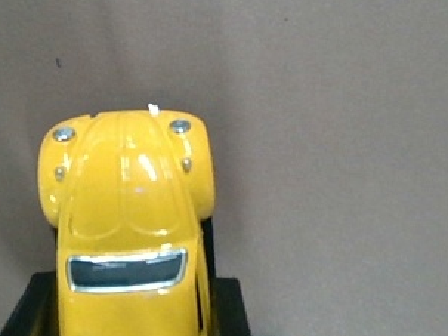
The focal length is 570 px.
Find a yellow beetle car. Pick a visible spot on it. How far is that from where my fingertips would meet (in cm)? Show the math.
Where the fingertips would meet: at (139, 308), depth: about 16.4 cm
Yellow beetle car: at (124, 178), depth: about 13.8 cm
Ahead = object depth - fingertip depth = 13.8 - 16.4 = -2.6 cm
Right of the fingertips: about -0.2 cm
Down from the fingertips: about -4.1 cm
Distance = sqrt(ahead^2 + right^2 + down^2) = sqrt((-2.6)^2 + (-0.2)^2 + (-4.1)^2) = 4.9 cm
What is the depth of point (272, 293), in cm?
17.4
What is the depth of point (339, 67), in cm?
17.1
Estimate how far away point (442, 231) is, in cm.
17.5
